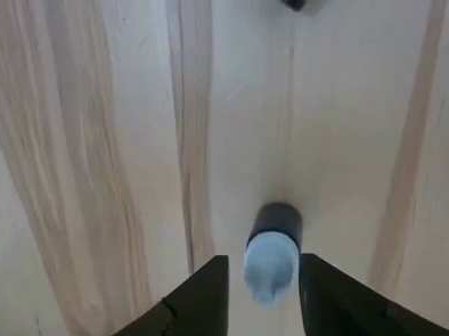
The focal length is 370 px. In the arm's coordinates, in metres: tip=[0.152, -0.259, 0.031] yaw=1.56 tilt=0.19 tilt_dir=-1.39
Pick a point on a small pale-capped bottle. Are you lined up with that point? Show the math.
Small pale-capped bottle: pixel (271, 253)
Going straight down, the gripper lands at: (267, 273)
Error right in the picture ≈ 0.001 m
Error up in the picture ≈ 0.005 m
Picture right, in the arm's axes = (cos(yaw), sin(yaw)) = (cos(1.56), sin(1.56)) = (0.011, 1.000)
Picture up, in the arm's axes = (-sin(yaw), cos(yaw)) = (-1.000, 0.011)
Move = error right · picture right + error up · picture up = 0.001 · (0.011, 1.000) + 0.005 · (-1.000, 0.011) = (-0.005, 0.001) m
New position = tip + move = (0.152, -0.259) + (-0.005, 0.001) = (0.147, -0.258) m
Length of the move = √((-0.005)² + 0.001²) = 0.005 m
Lined up (within 0.02 m)? 0.005 < 0.02, so yes
